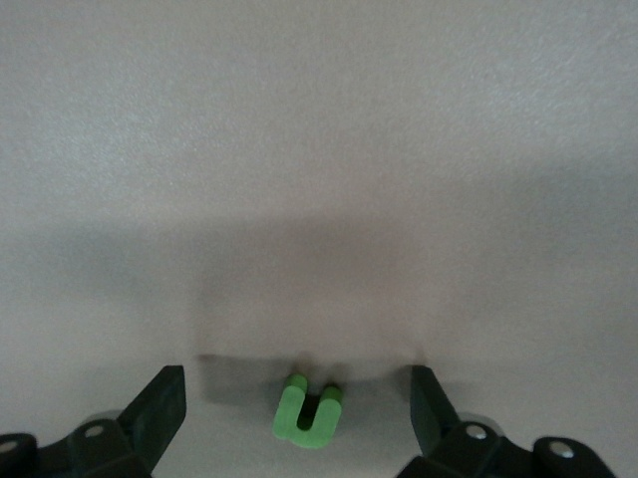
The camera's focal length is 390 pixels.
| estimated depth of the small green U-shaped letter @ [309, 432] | 14.4 centimeters |
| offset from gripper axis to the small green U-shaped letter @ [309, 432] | right by 0.6 centimeters, then down by 0.7 centimeters |
